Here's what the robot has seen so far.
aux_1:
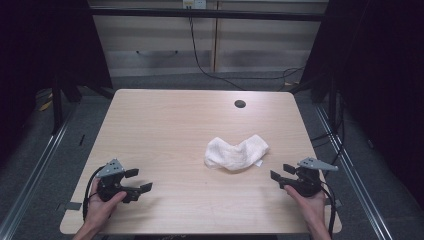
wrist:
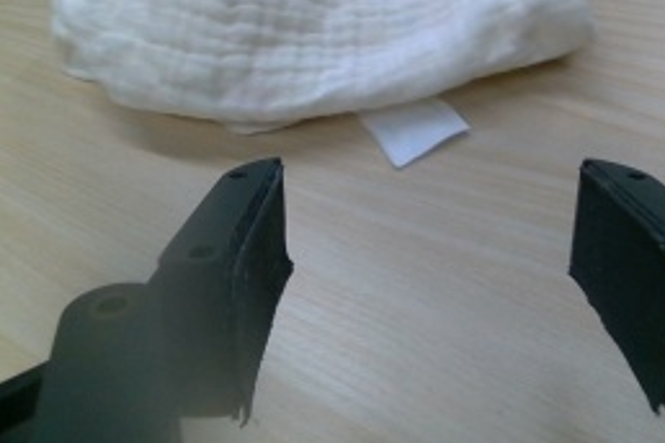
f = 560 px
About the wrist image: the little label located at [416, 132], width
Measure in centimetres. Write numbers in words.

Three centimetres

